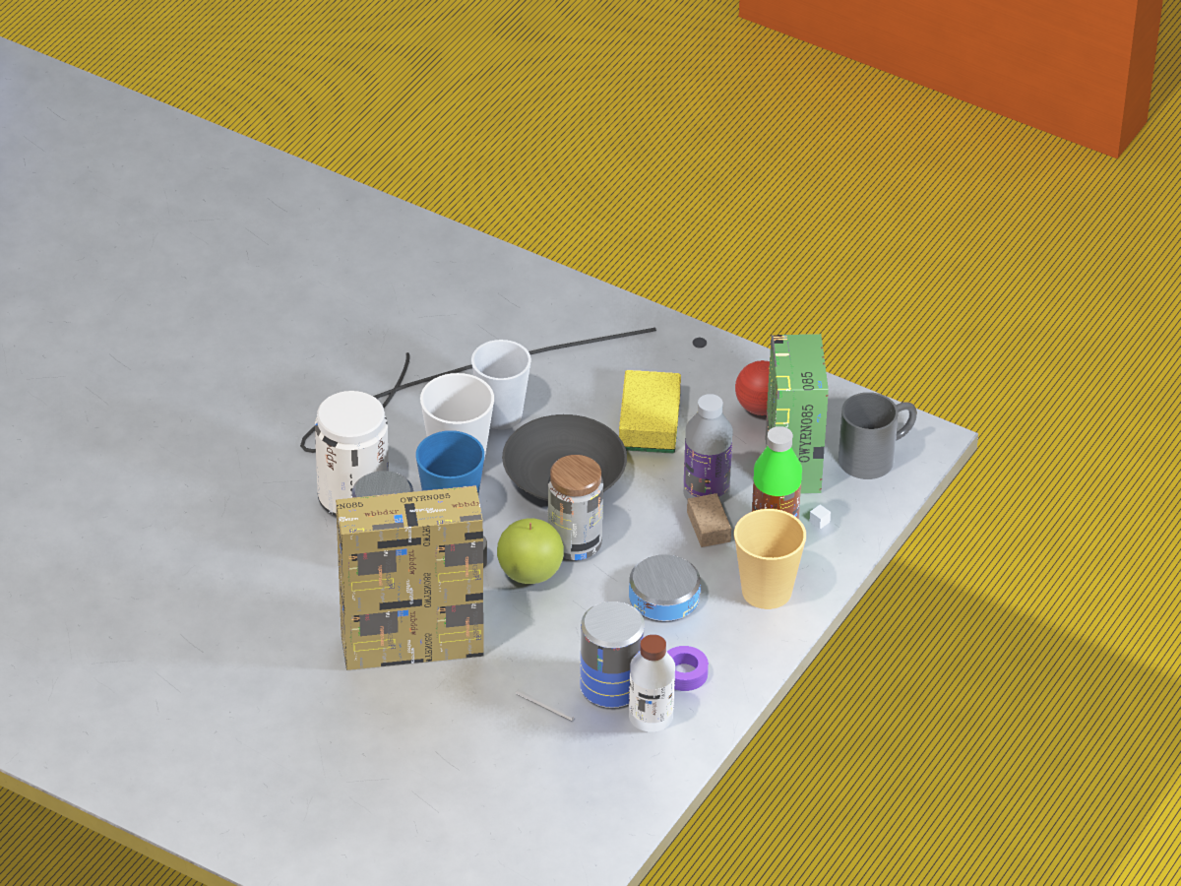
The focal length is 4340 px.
The range from the camera to the cup @ column 504, row 379 is 5.34 m.
The camera sees the can @ column 664, row 587 at a depth of 5.17 m.
From the viewpoint of this photo, the jar @ column 577, row 505 is 5.18 m away.
Between pixel column 875, row 609 and the bowl @ column 556, row 443, the one lying at greater depth is pixel column 875, row 609.
From where the picture was taken, pixel column 422, row 753 is about 5.02 m away.
In this image, the depth of pixel column 334, row 413 is roughly 5.22 m.
